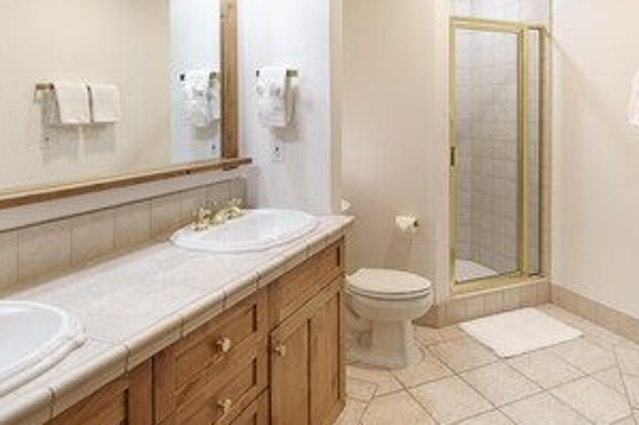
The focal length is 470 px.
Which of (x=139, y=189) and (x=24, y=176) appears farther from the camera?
(x=139, y=189)

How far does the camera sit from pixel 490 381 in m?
2.38

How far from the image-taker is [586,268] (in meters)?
2.86

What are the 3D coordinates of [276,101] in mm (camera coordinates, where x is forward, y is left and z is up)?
(2005, 169, 496)

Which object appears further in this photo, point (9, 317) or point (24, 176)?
point (24, 176)

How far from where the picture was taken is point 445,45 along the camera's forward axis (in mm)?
2593

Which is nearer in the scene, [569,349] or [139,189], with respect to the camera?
[139,189]

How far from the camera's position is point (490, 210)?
3368mm

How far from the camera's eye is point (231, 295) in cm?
129

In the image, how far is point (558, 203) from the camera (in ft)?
9.81

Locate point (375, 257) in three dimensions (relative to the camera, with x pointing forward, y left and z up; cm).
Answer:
(297, -37, -24)

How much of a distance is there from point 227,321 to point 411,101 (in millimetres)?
1861

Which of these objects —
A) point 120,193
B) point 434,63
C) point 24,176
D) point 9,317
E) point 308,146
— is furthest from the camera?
point 434,63

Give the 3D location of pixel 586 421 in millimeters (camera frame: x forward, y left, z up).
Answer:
(2063, -1136, -844)

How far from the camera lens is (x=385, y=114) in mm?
2805

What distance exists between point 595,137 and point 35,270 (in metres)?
2.76

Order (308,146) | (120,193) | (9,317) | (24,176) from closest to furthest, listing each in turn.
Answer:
(9,317)
(24,176)
(120,193)
(308,146)

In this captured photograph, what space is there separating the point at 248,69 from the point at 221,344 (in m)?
1.26

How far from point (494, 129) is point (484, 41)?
634mm

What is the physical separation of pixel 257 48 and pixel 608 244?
2.26 meters

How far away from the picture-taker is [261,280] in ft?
4.66

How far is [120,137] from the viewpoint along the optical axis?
1674 millimetres

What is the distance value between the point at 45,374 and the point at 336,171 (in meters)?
1.38
